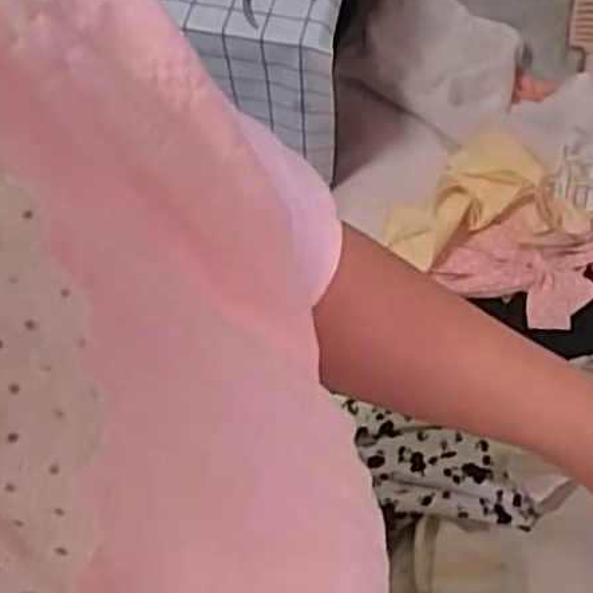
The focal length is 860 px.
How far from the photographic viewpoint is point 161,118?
0.829ft

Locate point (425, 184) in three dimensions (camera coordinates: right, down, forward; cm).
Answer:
(15.4, -13.5, 101.5)

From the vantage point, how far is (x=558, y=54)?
1.146 metres

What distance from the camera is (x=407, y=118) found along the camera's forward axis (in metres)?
1.059

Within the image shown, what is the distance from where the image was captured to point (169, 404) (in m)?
0.241

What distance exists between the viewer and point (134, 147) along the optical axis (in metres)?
0.242

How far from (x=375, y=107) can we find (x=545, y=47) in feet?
0.882

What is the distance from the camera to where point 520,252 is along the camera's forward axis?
0.972 meters

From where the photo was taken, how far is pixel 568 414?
0.391 m

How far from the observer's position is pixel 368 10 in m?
1.090

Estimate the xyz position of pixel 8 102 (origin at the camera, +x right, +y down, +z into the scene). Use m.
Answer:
(-0.069, -0.047, 0.213)

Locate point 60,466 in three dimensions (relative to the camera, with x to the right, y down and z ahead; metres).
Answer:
(-0.050, 0.036, 0.193)

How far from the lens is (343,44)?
115.7 centimetres
